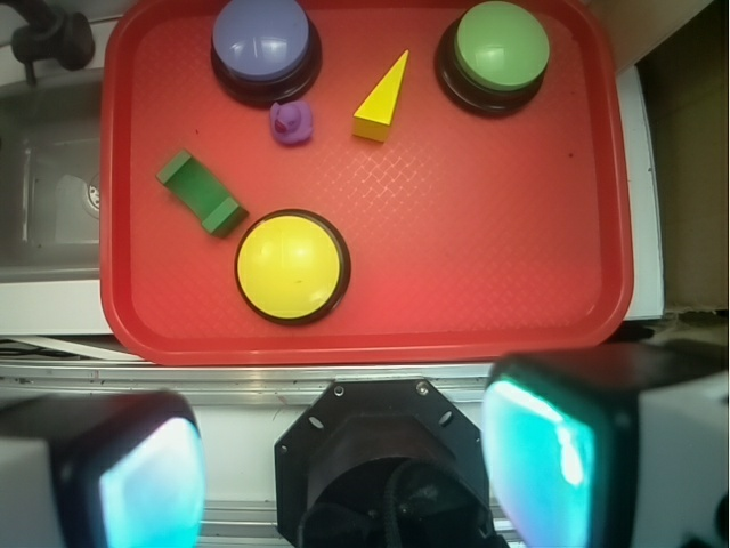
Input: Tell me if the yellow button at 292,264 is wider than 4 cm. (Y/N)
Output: Y
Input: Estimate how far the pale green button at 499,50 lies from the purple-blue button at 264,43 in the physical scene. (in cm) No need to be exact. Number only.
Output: 17
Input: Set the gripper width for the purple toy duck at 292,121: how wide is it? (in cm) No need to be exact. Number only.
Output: 3
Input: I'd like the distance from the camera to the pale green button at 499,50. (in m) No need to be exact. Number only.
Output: 0.26
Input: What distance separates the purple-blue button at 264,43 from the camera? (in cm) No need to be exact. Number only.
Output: 26
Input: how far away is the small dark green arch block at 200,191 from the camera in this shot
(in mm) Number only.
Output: 276
